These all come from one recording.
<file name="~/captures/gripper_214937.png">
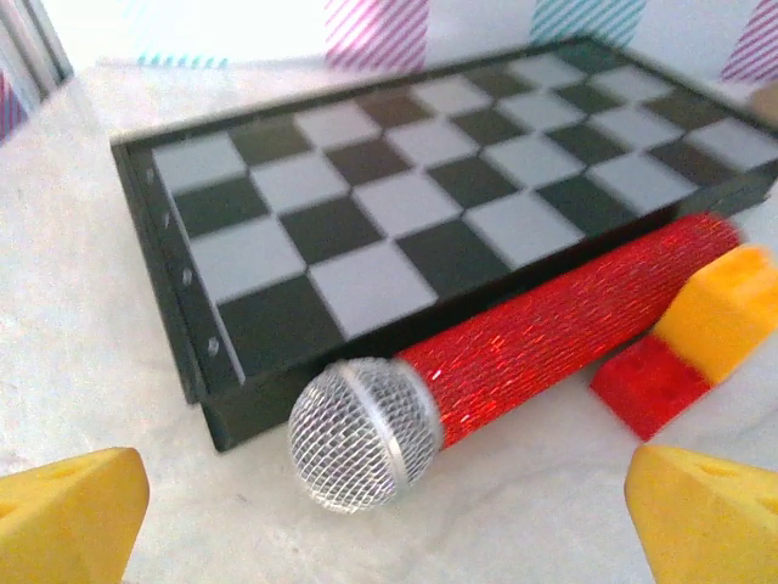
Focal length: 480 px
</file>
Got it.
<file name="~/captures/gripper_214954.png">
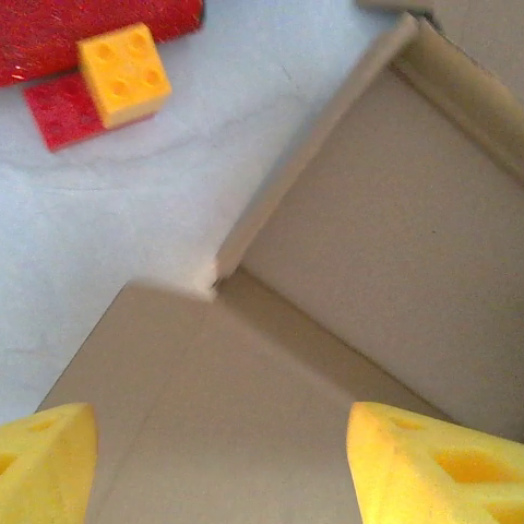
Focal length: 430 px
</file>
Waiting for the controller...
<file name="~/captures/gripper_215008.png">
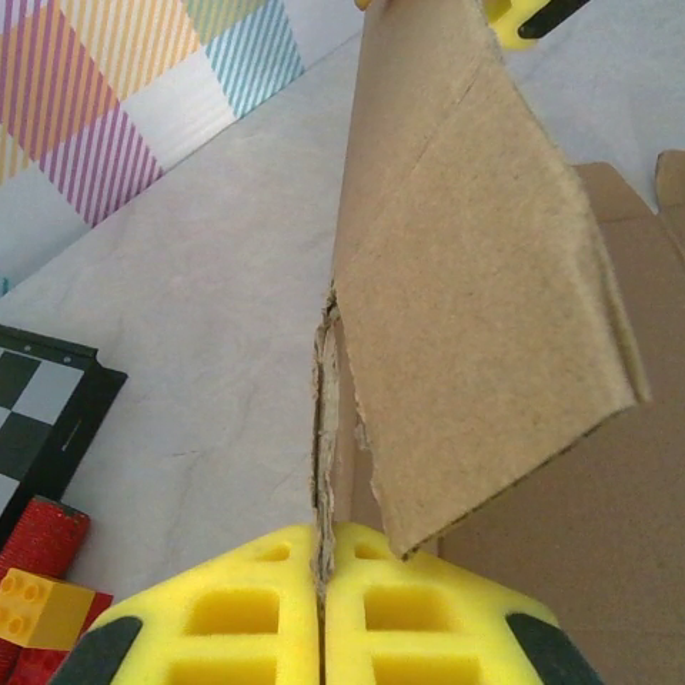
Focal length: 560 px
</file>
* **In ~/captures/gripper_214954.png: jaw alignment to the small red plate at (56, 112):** 0.085 metres to the left, 0.045 metres up
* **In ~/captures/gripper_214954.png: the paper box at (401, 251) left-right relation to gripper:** right
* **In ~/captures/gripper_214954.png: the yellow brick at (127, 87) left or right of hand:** left
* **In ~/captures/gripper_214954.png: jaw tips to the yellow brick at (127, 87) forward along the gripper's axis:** 0.139 metres
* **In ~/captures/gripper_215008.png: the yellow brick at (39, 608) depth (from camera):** 0.286 metres
